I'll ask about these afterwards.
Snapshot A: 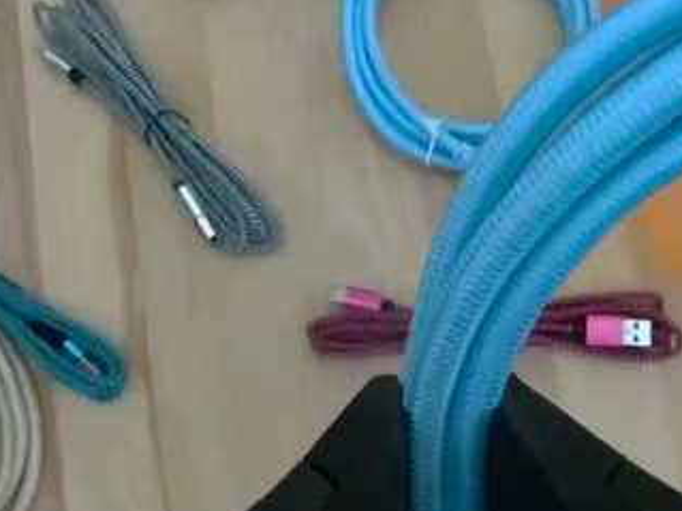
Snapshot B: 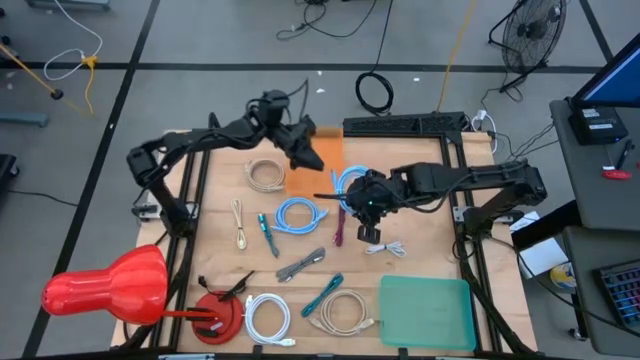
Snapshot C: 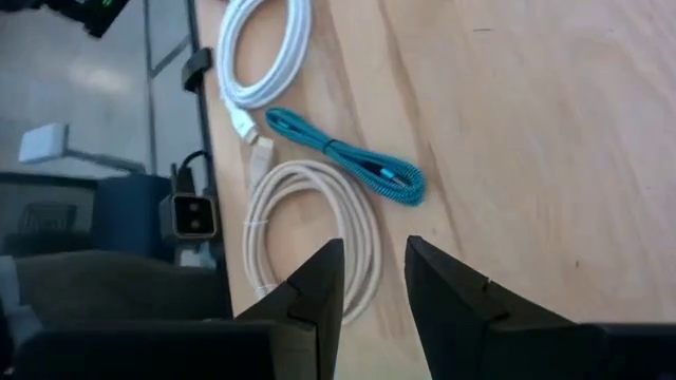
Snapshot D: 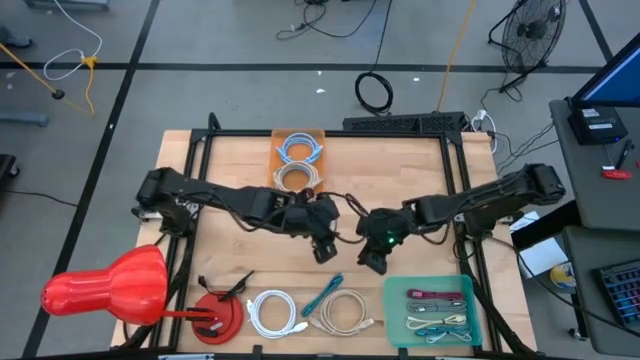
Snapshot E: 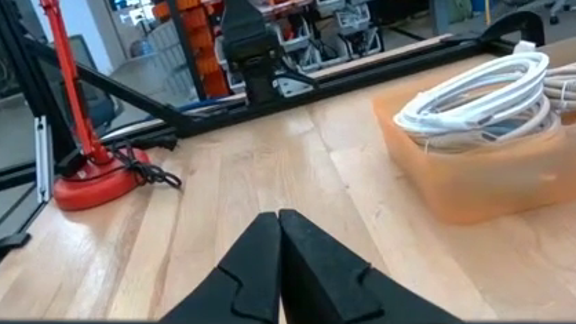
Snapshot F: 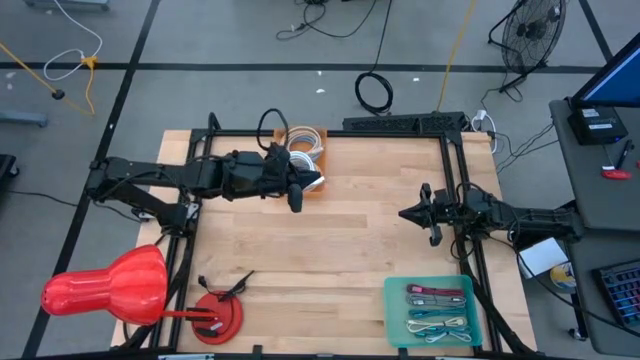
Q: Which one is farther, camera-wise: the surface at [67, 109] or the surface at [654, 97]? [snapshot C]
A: The surface at [67, 109]
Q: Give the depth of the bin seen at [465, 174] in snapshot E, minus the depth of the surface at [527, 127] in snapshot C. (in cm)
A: 15.9 cm
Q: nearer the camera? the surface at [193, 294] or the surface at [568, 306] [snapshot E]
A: The surface at [193, 294]
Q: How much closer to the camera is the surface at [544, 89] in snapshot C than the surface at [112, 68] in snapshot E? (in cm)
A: 450.4 cm
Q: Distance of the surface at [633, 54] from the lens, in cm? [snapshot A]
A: 8.0 cm
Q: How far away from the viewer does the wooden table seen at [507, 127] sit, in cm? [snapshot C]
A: 20.5 cm
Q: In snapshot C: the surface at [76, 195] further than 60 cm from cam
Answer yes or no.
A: Yes
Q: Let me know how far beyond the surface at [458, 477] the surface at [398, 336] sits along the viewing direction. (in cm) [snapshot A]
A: 22.2 cm
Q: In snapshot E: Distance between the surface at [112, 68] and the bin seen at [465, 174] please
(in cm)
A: 492.1 cm
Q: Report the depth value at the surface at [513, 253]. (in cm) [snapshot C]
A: 19.6 cm
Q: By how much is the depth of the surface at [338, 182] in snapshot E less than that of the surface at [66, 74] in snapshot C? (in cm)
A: 247.5 cm
